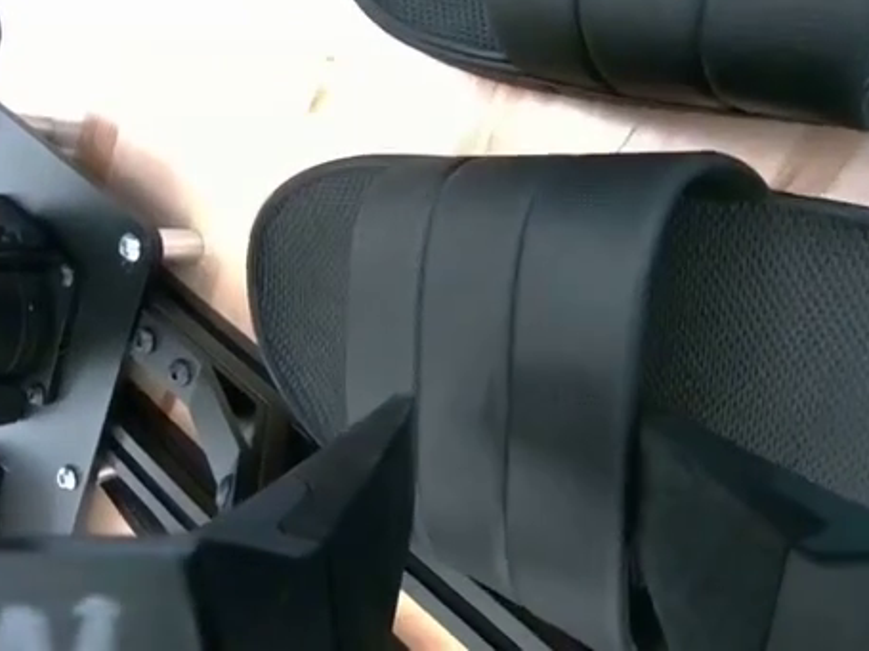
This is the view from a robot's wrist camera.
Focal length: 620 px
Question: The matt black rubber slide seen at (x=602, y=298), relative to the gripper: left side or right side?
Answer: right

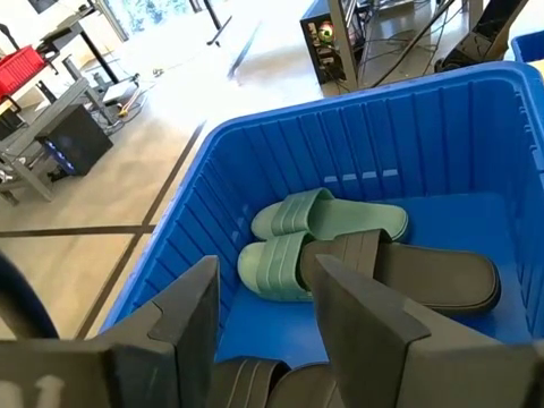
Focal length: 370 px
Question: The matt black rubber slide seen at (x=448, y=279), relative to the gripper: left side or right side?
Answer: right

